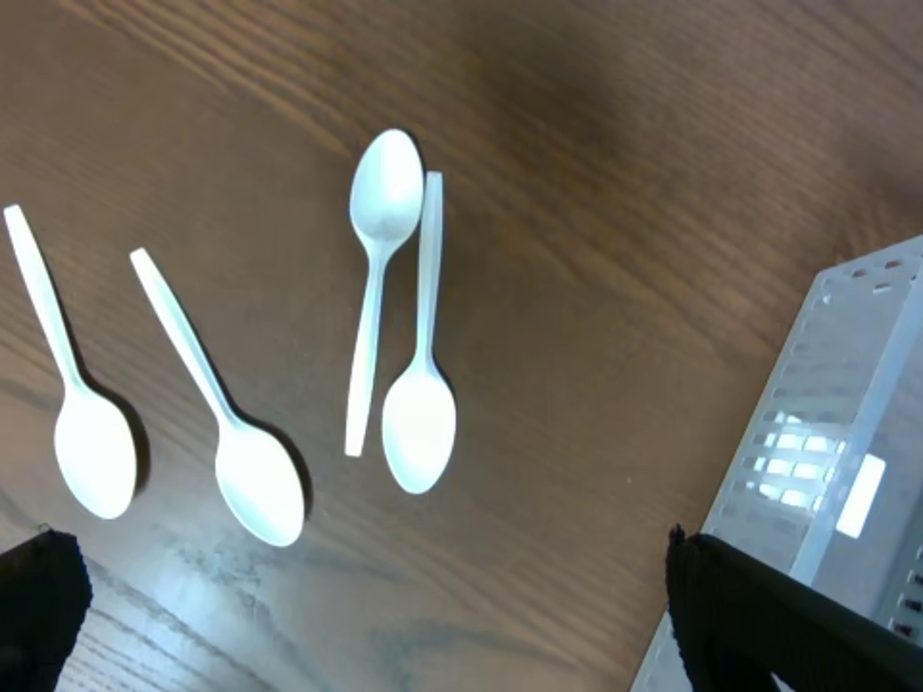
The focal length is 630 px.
Gripper needs to go left or right to reach the slim white plastic spoon seen at (418,406)?
right

From the wrist camera, does the white perforated plastic basket seen at (893,506) show up left or right of the gripper?
right

Along the approach direction, how far must the gripper still advance to reach the slim white plastic spoon seen at (418,406)? No need to be exact.
20 cm

